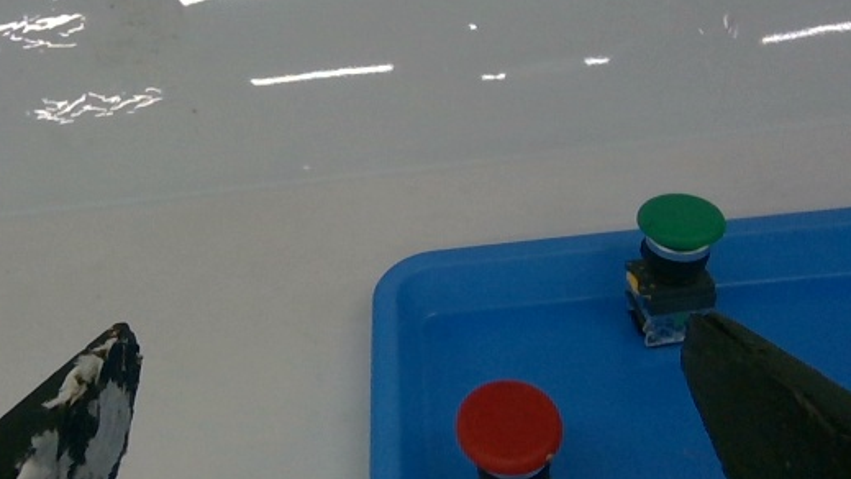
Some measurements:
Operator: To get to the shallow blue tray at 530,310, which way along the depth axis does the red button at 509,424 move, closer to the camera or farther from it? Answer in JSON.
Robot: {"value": "farther"}
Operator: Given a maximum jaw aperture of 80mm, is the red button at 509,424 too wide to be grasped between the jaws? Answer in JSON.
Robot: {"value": false}
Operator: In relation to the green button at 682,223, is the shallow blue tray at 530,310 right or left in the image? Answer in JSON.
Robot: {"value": "left"}
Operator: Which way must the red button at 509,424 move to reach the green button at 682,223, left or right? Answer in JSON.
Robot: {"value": "right"}
